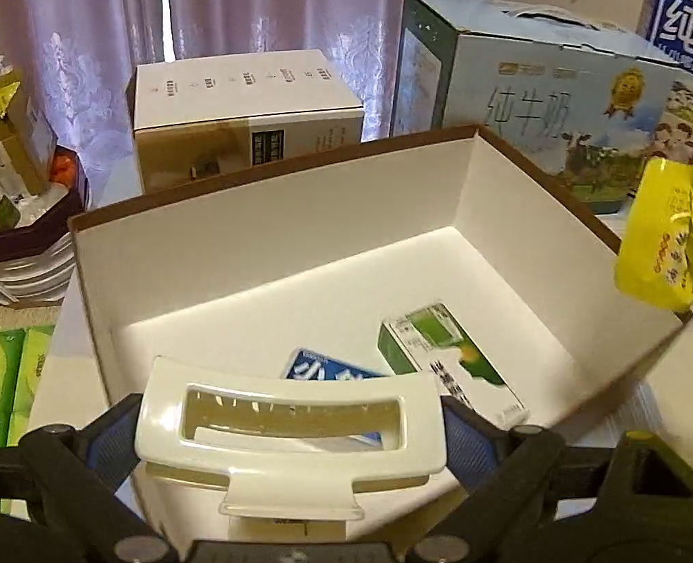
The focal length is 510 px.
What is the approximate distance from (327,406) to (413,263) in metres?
0.343

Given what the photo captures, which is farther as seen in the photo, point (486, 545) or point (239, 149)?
point (239, 149)

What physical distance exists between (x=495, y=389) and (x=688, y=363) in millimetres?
243

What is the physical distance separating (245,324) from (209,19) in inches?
44.19

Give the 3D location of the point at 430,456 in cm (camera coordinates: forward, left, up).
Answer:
(12.4, -2.2, -4.4)

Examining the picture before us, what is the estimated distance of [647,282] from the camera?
23.8 centimetres

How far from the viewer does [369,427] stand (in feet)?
0.451

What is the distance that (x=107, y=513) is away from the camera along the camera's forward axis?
6.5 centimetres

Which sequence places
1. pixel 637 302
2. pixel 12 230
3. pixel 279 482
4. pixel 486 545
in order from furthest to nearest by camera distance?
pixel 12 230
pixel 637 302
pixel 279 482
pixel 486 545

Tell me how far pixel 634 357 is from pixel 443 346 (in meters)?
0.151

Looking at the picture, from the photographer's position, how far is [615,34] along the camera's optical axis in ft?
1.462

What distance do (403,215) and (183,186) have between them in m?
0.209

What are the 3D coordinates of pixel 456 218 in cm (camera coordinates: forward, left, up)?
(50.2, -11.0, 6.2)

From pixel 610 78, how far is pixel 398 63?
21.7 centimetres

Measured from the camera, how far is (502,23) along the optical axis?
0.394 metres

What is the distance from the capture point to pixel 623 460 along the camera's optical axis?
80 mm

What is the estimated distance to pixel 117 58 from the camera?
1.232 meters

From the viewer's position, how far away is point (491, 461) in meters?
0.110

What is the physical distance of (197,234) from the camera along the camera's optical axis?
0.358 meters

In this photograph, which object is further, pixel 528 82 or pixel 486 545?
pixel 528 82

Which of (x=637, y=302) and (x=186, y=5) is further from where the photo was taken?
(x=186, y=5)

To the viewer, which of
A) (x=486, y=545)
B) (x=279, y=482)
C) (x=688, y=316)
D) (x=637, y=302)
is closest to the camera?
(x=486, y=545)

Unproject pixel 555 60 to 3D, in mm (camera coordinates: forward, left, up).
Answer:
(397, -188, 192)
